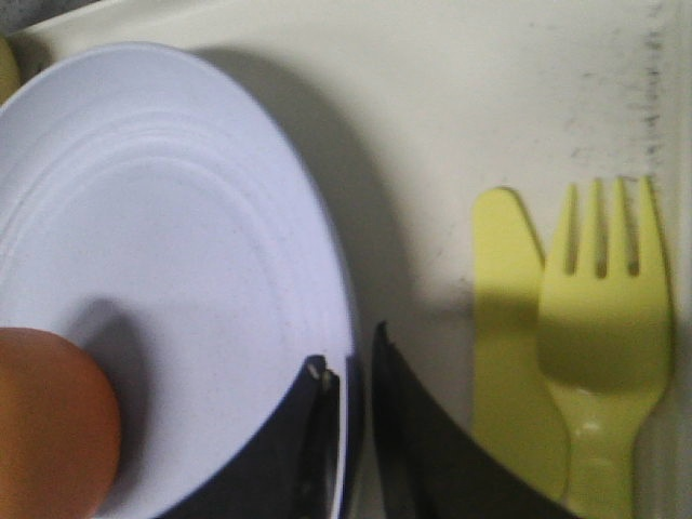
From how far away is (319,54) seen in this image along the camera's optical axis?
0.548 ft

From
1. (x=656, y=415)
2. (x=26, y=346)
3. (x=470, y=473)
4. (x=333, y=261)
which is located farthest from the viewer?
(x=26, y=346)

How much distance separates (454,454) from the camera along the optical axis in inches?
2.94

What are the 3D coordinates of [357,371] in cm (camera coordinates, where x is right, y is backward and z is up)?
(0.3, -11.3, -2.6)

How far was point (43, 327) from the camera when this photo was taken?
8.10 inches

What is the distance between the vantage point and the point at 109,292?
189 mm

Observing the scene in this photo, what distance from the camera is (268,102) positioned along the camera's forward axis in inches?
6.88

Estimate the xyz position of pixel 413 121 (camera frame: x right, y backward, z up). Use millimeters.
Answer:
(20, -148, 35)

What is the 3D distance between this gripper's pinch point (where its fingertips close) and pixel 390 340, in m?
0.029

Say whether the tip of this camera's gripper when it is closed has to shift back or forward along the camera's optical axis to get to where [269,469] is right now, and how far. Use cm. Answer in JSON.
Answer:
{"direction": "back", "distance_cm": 4.5}

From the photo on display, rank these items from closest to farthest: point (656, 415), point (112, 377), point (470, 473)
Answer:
point (470, 473) → point (656, 415) → point (112, 377)

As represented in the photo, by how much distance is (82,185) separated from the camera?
0.198m

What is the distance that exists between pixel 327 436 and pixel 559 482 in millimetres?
55

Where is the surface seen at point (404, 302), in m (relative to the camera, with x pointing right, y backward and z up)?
(0.017, -0.142, -0.015)

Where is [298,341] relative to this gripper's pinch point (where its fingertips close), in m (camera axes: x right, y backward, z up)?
(-0.015, -0.028, 0.006)

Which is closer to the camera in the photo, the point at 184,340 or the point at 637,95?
the point at 637,95

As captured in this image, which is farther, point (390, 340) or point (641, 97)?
point (390, 340)

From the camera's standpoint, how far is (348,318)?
11.9 cm

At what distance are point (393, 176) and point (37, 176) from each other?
0.459ft

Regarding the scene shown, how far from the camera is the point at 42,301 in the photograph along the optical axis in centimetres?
20.8

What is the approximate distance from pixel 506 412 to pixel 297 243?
6.6cm

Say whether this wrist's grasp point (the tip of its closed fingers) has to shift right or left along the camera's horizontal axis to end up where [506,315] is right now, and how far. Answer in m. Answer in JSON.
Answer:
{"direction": "right", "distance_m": 0.035}

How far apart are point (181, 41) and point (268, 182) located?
86 millimetres

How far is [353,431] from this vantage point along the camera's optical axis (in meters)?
0.109

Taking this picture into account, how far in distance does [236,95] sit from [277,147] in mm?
19

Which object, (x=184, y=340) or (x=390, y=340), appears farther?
(x=184, y=340)

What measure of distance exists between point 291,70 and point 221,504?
0.139 meters
